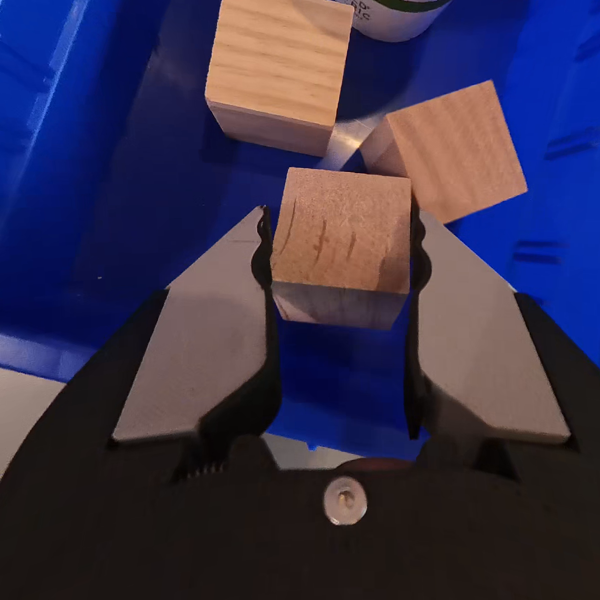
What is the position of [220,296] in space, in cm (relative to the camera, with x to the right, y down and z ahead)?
(-1.8, -0.2, 9.3)

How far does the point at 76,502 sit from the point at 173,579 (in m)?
0.02

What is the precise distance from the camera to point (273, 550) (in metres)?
0.05

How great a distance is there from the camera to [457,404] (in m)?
0.07

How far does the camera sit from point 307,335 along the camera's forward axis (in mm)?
201

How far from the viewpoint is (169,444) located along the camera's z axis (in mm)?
67

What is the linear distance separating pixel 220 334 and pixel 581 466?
0.225ft

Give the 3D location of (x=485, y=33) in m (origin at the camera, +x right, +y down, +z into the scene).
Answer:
(0.107, -0.153, 0.181)

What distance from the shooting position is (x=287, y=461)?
21.5cm

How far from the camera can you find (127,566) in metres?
0.05

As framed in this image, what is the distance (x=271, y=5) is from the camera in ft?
0.43

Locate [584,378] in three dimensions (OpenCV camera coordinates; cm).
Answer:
(5.5, 1.5, 6.8)

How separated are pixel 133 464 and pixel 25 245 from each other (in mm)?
132

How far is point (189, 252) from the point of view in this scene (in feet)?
0.64

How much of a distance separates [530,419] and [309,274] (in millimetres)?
79

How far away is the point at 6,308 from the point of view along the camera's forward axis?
0.533 ft
